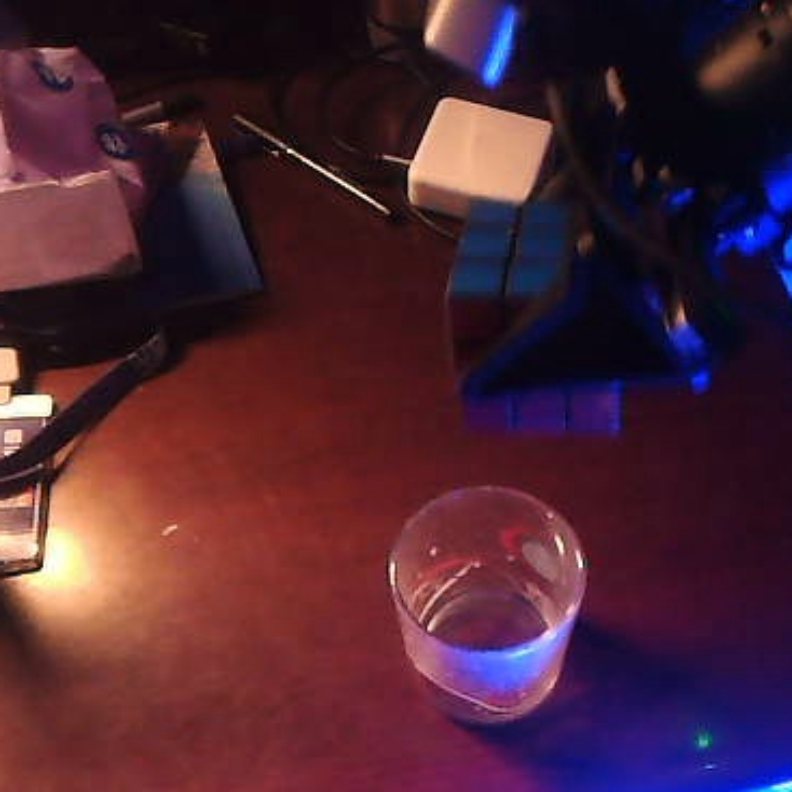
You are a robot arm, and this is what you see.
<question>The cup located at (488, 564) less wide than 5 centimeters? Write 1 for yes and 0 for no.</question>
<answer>0</answer>
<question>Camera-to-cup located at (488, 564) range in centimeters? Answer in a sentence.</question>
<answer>The distance from the camera to the cup located at (488, 564) is 45.5 centimeters.</answer>
